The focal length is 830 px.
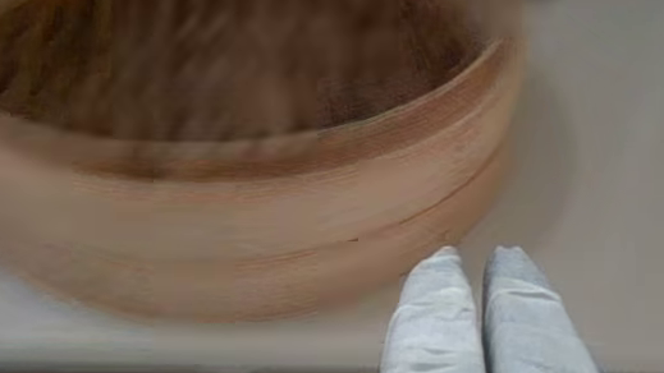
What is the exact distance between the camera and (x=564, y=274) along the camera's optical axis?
0.342 meters

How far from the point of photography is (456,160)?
1.034 feet

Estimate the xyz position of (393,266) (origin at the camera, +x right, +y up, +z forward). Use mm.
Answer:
(25, -32, 327)

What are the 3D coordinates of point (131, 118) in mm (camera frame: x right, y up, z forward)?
(-86, 29, 373)

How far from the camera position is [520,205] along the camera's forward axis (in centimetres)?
37.5

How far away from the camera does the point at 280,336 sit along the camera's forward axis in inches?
12.39

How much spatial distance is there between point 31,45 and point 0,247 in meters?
0.135

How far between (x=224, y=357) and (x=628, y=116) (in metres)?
0.246

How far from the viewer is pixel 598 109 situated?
42.7cm

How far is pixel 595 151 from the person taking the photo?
1.320 feet

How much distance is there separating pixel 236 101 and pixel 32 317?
12.9 cm

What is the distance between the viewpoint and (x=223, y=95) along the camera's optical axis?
387mm

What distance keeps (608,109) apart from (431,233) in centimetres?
15.5

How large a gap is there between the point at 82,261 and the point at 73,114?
0.306ft

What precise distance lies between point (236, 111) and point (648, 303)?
0.197 metres

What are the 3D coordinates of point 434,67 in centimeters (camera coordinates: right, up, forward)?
(5.0, 5.7, 40.4)

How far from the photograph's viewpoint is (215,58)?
1.356ft

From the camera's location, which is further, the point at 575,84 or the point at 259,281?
the point at 575,84

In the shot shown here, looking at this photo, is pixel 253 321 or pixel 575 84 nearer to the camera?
pixel 253 321

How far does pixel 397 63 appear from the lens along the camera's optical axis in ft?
1.334
